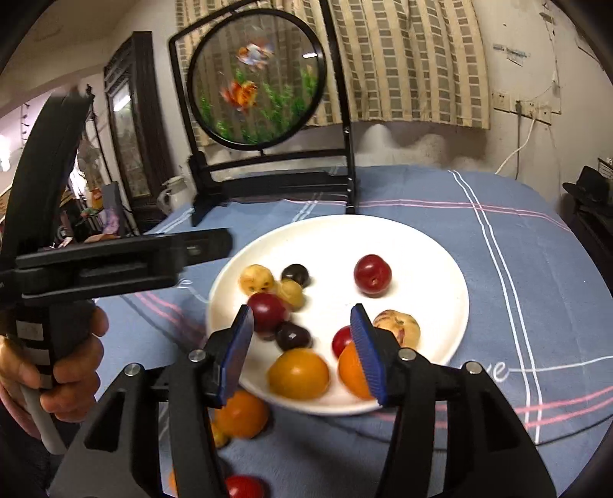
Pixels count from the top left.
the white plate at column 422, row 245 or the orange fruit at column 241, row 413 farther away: white plate
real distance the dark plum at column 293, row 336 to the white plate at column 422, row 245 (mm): 177
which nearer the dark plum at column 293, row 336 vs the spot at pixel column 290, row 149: dark plum at column 293, row 336
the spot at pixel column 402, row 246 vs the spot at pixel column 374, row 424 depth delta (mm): 136
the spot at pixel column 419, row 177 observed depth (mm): 447
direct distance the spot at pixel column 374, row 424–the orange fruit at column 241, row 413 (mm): 94
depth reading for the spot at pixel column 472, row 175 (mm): 414
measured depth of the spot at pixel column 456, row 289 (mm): 186
